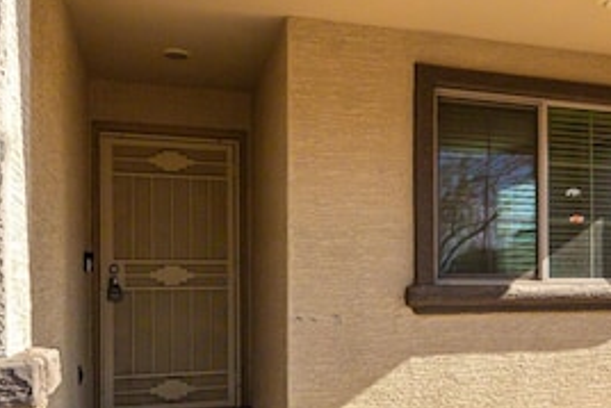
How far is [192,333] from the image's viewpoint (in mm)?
6013

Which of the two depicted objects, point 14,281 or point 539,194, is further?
point 539,194

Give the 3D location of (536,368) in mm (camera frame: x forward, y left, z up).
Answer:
(4482, -1709, -1206)

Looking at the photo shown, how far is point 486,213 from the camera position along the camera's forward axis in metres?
4.71

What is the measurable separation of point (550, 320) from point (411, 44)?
87.2 inches

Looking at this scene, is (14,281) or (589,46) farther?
(589,46)

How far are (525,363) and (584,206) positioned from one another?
135cm

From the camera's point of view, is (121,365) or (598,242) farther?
(121,365)

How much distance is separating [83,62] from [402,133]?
8.51 feet

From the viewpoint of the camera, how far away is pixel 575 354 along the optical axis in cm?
454

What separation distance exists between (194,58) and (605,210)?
11.2ft

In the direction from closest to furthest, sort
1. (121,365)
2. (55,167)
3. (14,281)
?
(14,281) < (55,167) < (121,365)

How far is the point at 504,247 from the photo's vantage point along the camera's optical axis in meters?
4.70

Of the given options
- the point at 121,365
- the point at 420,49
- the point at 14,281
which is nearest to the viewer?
the point at 14,281

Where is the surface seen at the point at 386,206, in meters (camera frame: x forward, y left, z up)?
(4.45, -0.57, -0.03)

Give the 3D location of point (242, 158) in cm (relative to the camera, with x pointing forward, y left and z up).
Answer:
(621, 52, 38)

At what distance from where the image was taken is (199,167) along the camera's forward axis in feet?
20.4

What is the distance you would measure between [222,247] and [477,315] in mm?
2627

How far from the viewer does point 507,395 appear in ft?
14.5

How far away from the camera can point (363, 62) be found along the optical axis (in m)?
4.54

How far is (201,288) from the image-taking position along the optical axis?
6096 mm

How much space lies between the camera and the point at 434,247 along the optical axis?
4.45m

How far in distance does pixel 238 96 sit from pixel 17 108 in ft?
13.2
